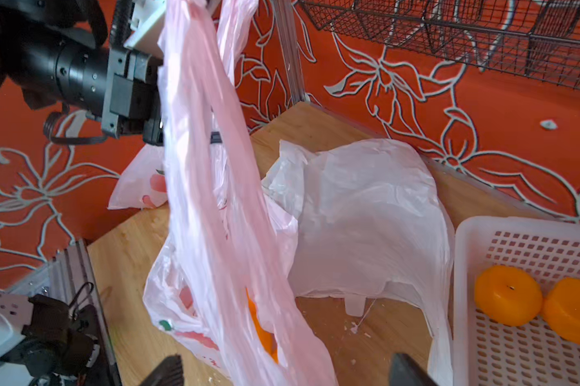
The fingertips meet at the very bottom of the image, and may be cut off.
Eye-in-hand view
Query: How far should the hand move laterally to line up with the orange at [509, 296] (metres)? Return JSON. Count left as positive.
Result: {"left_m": -0.292}
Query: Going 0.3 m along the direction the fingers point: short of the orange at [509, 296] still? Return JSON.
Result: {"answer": false}
